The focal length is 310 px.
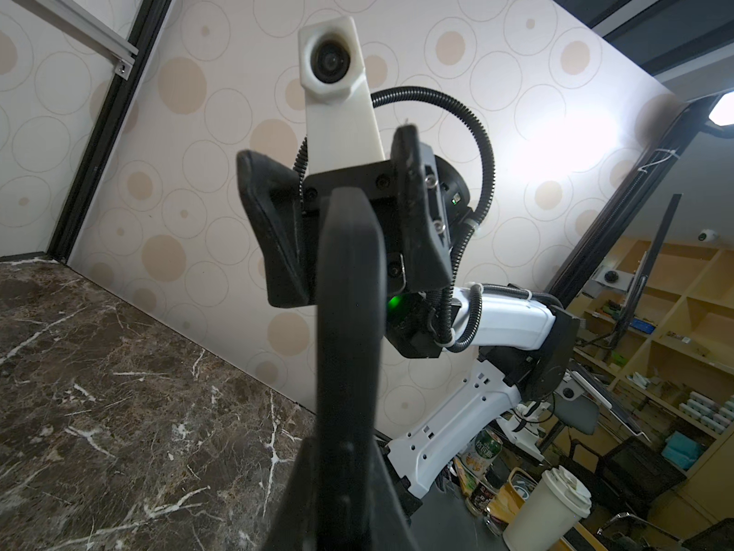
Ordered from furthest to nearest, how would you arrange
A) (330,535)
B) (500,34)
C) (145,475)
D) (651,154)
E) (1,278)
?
(651,154), (500,34), (1,278), (145,475), (330,535)

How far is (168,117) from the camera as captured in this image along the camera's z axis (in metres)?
0.62

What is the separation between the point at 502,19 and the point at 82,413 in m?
0.95

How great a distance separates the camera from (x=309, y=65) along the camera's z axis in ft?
0.57

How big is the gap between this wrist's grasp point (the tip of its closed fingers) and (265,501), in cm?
45.6

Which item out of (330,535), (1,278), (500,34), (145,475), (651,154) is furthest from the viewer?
(651,154)

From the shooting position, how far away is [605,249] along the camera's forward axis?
71.5cm

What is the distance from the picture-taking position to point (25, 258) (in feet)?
1.81

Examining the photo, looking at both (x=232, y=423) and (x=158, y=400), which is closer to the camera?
(x=158, y=400)

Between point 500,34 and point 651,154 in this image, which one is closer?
point 500,34

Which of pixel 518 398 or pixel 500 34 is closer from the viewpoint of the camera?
pixel 518 398

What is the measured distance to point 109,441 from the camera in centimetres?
36.9

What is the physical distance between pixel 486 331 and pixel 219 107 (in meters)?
0.65

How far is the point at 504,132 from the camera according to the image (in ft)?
2.24

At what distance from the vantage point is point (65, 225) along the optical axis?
2.015ft

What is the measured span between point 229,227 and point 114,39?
368 millimetres

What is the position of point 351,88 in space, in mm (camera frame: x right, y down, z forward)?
(-10, -99, 175)

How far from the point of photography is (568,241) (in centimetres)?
73.8

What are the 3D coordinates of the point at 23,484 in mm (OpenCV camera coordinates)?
(-359, 203, 283)

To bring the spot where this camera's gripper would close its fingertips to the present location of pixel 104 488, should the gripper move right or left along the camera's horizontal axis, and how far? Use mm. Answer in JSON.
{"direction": "left", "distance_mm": 294}

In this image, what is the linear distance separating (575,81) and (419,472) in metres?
0.75

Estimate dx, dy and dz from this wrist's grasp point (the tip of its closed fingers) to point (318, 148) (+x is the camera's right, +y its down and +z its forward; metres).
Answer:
(-0.019, -0.121, 0.087)

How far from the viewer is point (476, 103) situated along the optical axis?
2.188 ft

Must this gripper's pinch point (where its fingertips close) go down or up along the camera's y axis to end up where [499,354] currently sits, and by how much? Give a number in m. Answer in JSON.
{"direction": "down", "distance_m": 0.053}

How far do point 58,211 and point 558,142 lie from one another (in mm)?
1079

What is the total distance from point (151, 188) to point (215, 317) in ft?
1.01

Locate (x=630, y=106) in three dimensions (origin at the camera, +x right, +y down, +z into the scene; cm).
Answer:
(53.3, -32.3, 69.4)
